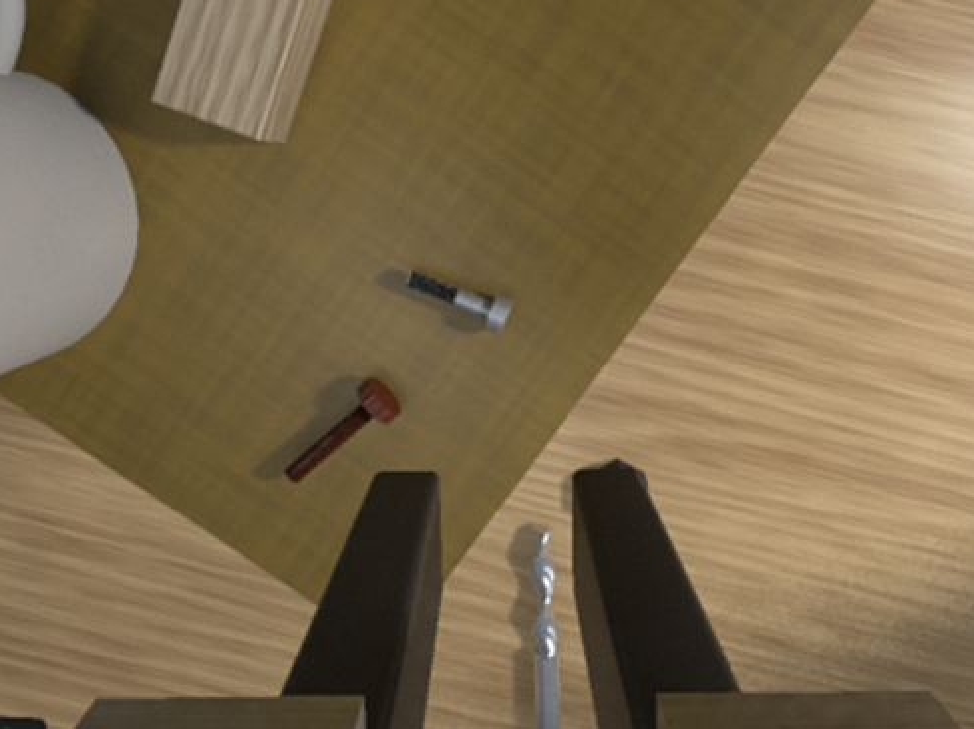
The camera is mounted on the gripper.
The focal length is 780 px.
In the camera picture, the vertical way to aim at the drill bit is down.
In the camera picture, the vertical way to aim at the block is up.
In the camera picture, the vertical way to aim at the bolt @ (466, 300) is up.
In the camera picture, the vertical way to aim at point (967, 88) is up.
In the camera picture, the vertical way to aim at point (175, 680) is down.
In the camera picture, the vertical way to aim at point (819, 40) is up.
